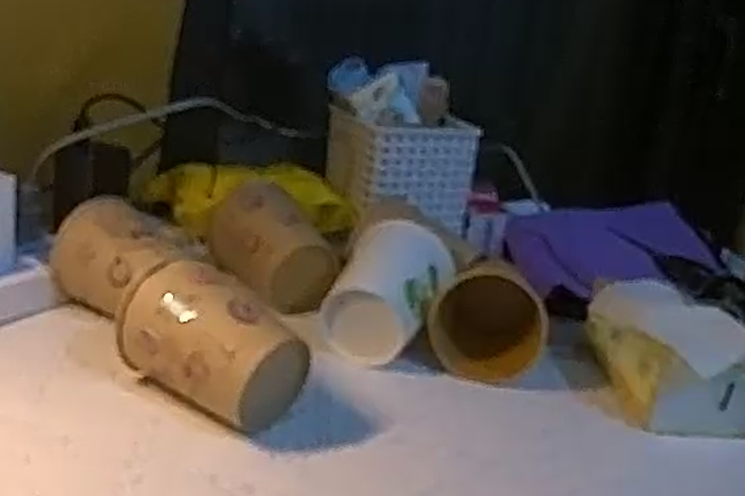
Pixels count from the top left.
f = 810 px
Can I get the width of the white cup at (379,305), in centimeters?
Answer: Roughly 5.5cm.
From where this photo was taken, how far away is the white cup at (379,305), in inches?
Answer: Roughly 18.1in.
